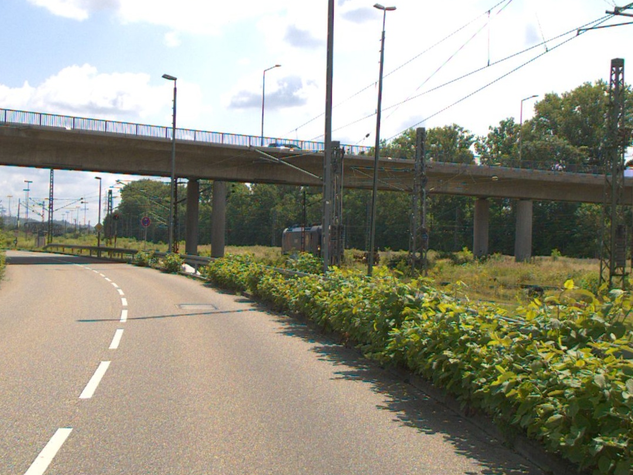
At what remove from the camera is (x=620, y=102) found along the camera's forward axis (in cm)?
3920

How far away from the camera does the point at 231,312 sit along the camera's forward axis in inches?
804

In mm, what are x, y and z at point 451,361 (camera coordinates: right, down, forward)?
(1178, 1036, 8412)

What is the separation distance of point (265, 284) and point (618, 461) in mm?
17425

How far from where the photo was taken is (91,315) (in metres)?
19.1

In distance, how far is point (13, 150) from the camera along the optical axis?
59.5 meters

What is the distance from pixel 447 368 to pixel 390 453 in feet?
5.75

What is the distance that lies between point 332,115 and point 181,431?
660 inches

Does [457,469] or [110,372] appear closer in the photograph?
[457,469]

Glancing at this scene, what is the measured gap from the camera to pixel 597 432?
5.98 metres

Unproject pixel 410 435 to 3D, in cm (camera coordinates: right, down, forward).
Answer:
(75, 151, 761)

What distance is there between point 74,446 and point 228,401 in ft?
7.89

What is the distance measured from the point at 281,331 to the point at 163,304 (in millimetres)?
7089

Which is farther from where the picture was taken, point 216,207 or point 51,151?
point 216,207

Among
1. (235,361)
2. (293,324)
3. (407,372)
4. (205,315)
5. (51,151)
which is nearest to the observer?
(407,372)

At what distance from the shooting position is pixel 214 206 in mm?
71481

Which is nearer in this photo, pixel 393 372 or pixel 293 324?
pixel 393 372

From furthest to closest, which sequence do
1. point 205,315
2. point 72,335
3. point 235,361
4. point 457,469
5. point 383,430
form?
1. point 205,315
2. point 72,335
3. point 235,361
4. point 383,430
5. point 457,469

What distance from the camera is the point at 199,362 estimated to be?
12.0 m

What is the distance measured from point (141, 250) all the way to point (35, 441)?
48942 millimetres

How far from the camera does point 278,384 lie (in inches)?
406

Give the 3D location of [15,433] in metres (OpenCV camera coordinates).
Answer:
(-2.43, 1.51, 7.48)

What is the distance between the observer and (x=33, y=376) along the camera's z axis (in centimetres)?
1070
